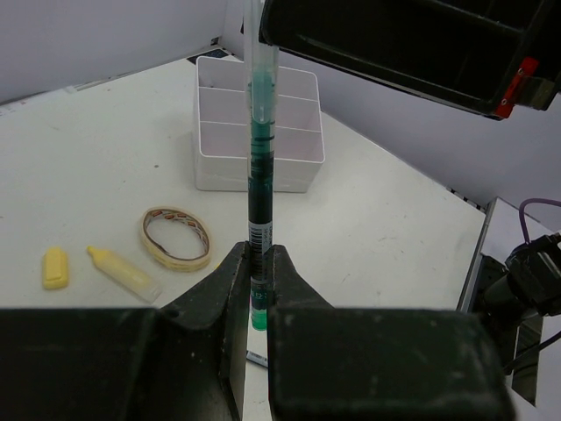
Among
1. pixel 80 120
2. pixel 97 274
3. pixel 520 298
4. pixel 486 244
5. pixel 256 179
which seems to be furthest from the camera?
pixel 486 244

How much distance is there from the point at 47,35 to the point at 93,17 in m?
0.082

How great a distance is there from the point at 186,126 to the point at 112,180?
0.174 m

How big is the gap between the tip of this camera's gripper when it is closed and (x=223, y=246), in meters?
0.323

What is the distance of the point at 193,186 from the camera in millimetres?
519

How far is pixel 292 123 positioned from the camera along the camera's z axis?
1.852 ft

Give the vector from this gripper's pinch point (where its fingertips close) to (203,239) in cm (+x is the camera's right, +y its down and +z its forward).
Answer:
(-8.7, 1.7, 30.6)

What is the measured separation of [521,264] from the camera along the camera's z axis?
43.3 centimetres

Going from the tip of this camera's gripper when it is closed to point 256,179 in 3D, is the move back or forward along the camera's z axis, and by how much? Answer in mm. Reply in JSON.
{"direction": "back", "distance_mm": 29}

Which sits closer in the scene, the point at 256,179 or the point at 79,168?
the point at 256,179

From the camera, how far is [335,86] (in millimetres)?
768

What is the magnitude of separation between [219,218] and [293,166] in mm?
134

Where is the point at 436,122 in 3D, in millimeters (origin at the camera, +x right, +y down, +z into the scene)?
(328, -185, 693)

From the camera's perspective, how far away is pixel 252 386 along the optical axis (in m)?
0.364

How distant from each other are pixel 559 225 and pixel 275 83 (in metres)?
0.802

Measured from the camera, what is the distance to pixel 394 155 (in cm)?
77.1

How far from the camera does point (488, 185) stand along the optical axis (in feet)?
2.300

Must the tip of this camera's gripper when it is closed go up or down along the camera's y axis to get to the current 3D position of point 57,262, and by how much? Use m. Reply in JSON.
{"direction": "down", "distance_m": 0.037}

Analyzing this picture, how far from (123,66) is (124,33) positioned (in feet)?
0.207

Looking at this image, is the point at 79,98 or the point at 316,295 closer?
the point at 316,295

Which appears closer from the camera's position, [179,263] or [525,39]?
[525,39]

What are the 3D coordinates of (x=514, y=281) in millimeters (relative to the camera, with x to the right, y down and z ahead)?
(321, 89, 453)

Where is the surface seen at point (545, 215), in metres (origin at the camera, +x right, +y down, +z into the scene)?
(0.542, 0.003, 0.678)

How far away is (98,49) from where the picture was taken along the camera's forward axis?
619 mm

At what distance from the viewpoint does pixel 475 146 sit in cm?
67.6

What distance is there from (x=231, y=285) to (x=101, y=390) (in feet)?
0.218

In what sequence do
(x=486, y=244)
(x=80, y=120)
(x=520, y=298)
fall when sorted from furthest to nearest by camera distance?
1. (x=486, y=244)
2. (x=80, y=120)
3. (x=520, y=298)
